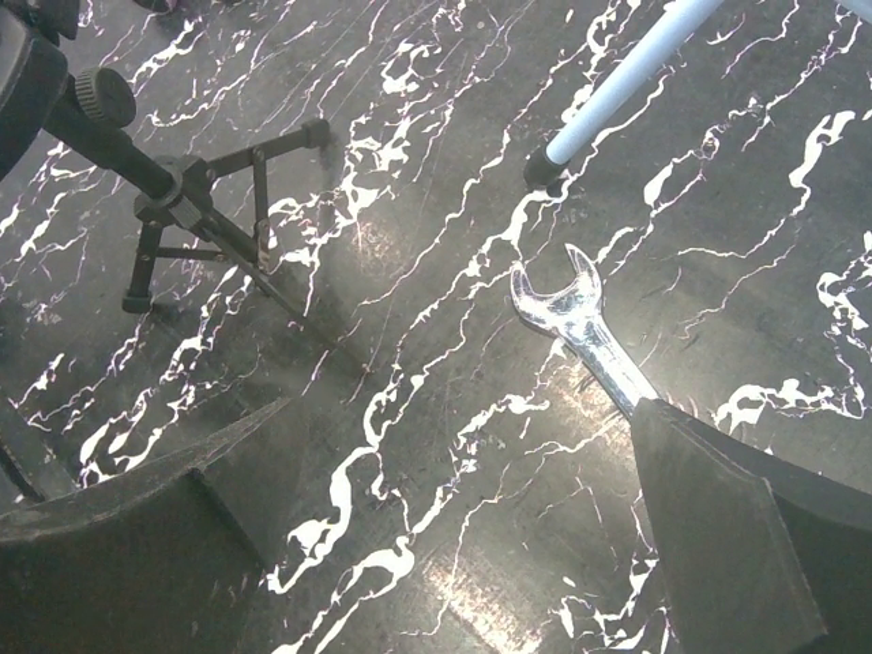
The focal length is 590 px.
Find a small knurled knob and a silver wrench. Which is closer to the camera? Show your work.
Small knurled knob: pixel (106, 101), depth ≈ 22.7 cm
Silver wrench: pixel (564, 314), depth ≈ 30.6 cm
Depths: 22.7 < 30.6
Answer: small knurled knob
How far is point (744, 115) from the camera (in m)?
0.320
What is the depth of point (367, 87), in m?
0.387
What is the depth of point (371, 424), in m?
0.317
